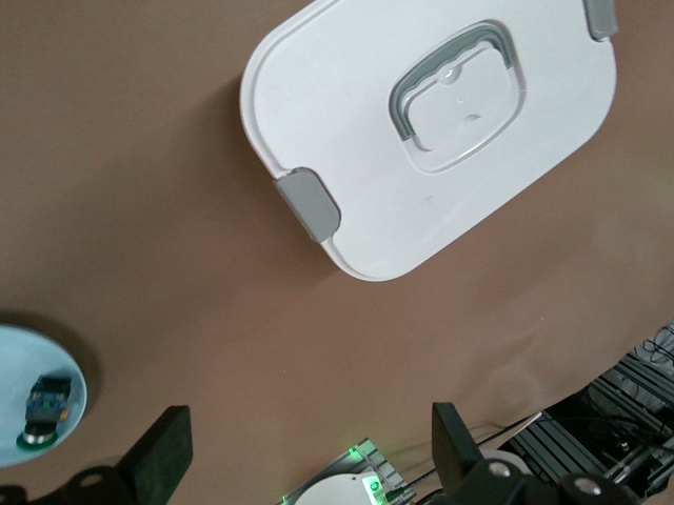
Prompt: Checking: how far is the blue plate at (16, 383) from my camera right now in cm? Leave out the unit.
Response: 45.9

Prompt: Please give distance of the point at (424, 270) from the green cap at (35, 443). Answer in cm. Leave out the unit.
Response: 52.2

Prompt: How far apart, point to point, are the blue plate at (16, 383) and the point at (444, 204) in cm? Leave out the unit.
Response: 51.0

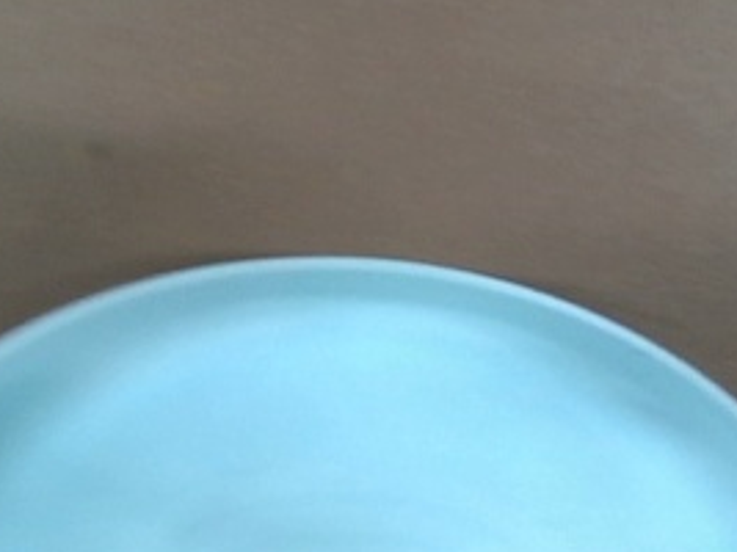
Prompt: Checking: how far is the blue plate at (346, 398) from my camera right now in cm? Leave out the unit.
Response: 16.8

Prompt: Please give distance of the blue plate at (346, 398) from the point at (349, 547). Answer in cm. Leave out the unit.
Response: 2.6

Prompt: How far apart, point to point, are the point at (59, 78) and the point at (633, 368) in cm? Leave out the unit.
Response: 9.6

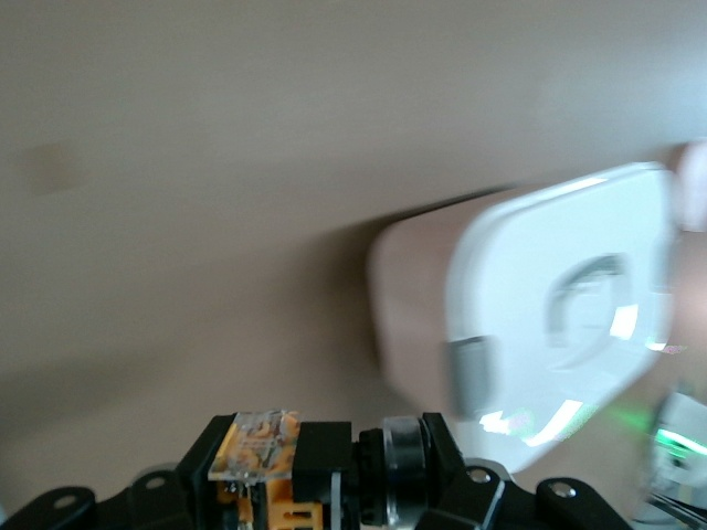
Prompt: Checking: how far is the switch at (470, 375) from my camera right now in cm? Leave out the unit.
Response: 31.4

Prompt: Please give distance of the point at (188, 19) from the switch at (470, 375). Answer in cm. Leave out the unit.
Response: 33.5

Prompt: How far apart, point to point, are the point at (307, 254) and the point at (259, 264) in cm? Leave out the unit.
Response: 4.8

